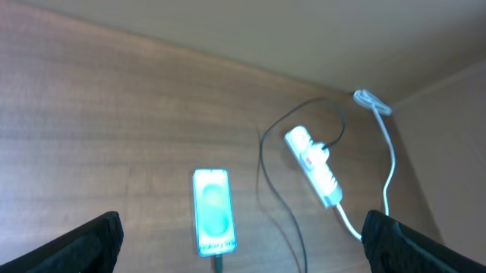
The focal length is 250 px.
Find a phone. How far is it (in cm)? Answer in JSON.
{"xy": [213, 208], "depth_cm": 44.3}
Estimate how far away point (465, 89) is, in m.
0.770
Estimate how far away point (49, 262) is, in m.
0.061
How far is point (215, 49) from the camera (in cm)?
58.9
